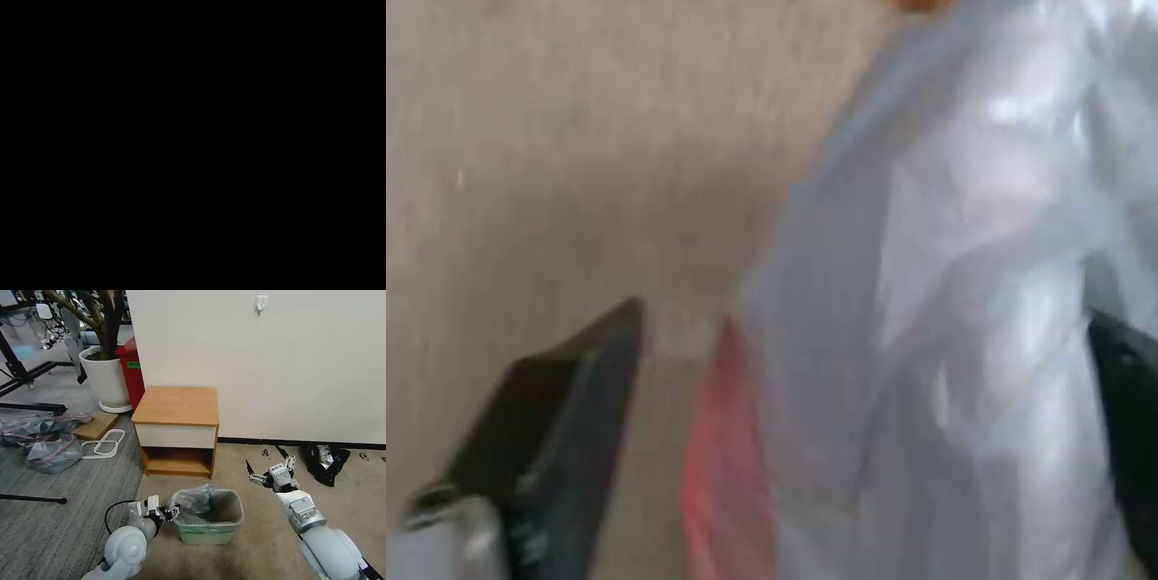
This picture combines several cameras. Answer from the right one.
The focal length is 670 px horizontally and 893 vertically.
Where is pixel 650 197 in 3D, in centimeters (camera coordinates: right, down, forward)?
(-6.8, -3.9, 38.2)

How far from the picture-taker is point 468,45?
1.208 ft

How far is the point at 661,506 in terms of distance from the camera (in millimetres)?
317

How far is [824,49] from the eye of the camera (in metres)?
0.452

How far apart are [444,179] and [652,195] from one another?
0.346 feet

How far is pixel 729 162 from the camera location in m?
0.404

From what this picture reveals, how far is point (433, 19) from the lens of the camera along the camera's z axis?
36.5 cm

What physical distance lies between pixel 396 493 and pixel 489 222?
10.8 cm

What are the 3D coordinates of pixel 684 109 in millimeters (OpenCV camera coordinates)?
(-51, -80, 404)

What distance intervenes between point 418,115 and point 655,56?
0.131 m

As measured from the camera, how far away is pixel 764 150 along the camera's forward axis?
415 mm

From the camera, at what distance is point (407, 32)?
35.8cm

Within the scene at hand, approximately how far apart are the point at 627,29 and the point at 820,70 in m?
0.125

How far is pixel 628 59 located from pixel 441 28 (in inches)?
3.87

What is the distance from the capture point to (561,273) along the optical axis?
35.0cm

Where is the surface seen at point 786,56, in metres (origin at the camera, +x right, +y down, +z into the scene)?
(0.009, -0.112, 0.438)

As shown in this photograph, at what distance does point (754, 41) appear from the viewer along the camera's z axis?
0.433 m
